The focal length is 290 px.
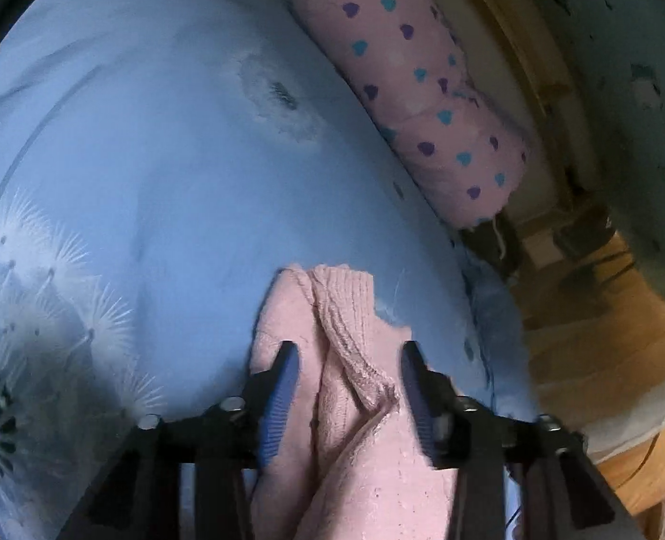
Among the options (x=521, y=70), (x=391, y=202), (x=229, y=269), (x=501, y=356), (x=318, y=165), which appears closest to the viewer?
(x=229, y=269)

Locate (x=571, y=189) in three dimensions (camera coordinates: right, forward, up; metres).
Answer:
(1.183, 1.050, 0.411)

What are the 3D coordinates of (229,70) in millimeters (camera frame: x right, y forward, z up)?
(-108, 231, 201)

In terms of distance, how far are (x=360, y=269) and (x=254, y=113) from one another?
0.633 feet

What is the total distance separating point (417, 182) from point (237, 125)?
63.8cm

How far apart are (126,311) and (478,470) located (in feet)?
0.451

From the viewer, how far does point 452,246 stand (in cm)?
89.4

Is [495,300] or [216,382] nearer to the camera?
[216,382]

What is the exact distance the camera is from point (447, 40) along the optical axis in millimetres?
534

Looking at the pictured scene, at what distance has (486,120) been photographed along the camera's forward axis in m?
0.628

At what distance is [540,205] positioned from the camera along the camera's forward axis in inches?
48.53

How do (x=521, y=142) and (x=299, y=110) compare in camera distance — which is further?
(x=521, y=142)

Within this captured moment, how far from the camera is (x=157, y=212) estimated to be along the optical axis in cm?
13.3

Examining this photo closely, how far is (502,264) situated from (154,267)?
4.471 feet

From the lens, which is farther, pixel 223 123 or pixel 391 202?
pixel 391 202

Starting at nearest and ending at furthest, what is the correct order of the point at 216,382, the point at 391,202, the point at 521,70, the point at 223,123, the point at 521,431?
1. the point at 521,431
2. the point at 216,382
3. the point at 223,123
4. the point at 391,202
5. the point at 521,70

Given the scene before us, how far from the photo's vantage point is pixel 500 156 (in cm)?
65.7

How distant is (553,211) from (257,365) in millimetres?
1664

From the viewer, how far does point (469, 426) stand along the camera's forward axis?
65 millimetres

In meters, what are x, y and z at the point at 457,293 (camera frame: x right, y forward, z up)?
(0.309, 0.676, -0.058)

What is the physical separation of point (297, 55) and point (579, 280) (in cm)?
131.8

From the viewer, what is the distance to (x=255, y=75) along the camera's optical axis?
0.881 ft

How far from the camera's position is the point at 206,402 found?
119mm
